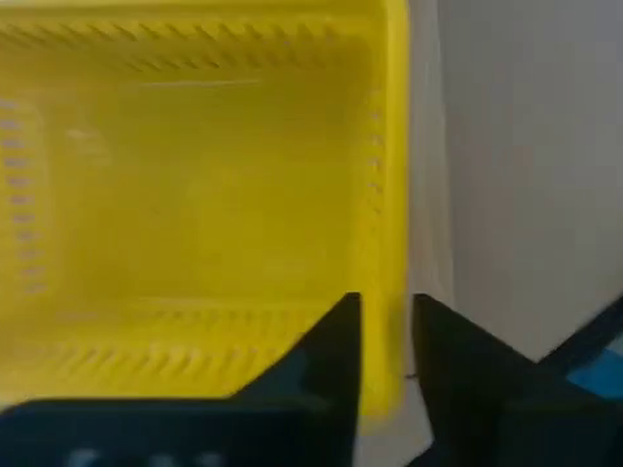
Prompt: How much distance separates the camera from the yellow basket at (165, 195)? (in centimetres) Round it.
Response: About 20 cm.

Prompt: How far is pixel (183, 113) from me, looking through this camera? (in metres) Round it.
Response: About 0.19 m.

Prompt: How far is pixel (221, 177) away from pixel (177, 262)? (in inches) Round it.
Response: About 2 in.

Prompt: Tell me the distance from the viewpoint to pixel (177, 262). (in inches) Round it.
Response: About 8 in.

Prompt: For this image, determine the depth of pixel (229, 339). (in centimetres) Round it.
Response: About 18 cm.

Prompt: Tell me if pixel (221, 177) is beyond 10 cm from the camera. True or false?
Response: True.

